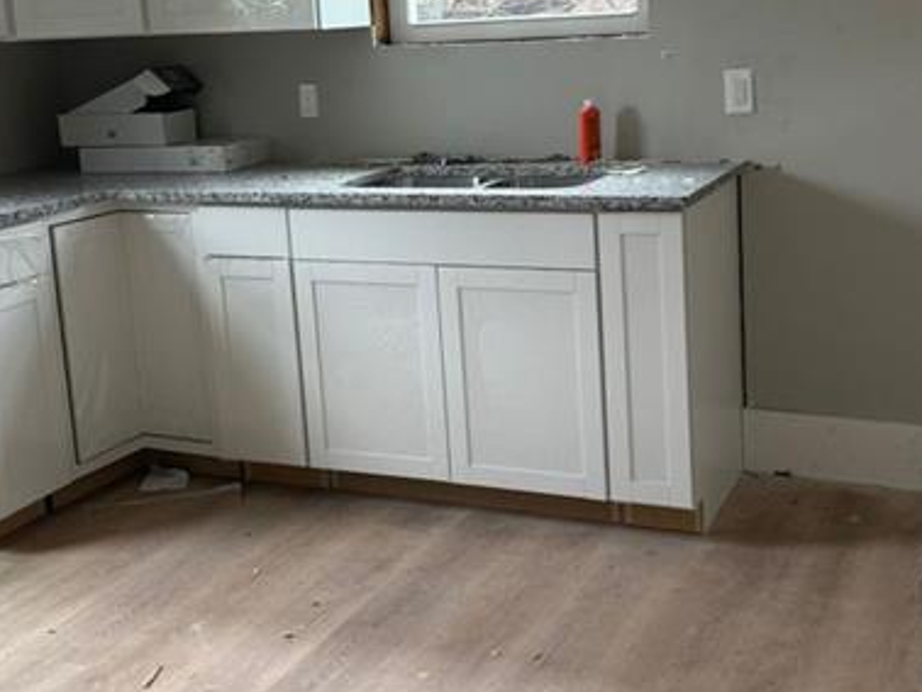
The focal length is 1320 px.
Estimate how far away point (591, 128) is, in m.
3.773
